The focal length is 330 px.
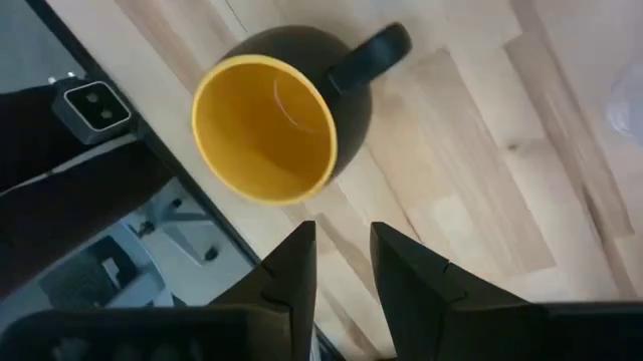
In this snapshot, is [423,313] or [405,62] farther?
[405,62]

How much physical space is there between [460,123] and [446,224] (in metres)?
0.095

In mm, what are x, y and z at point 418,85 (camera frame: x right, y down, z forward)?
(74, -71, 246)

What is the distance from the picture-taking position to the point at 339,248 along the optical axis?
13.62 inches

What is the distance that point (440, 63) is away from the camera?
0.771 ft

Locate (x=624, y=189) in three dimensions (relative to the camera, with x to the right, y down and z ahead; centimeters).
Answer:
(22.6, 0.7, 24.0)

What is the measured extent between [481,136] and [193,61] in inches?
9.90

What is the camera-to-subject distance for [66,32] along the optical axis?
1.016ft

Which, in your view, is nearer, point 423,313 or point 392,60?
point 423,313

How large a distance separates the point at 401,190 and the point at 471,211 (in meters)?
0.063

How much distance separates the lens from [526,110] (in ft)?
0.766

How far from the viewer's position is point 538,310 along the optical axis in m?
0.040

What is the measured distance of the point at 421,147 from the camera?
26.9cm

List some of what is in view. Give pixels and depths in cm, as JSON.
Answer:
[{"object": "stubby dark handle", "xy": [367, 54], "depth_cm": 16.0}]

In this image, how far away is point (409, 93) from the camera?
0.251 metres

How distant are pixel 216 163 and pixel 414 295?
15.6cm

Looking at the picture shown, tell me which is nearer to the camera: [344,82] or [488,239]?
[344,82]

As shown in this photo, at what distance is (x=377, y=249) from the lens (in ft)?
0.327
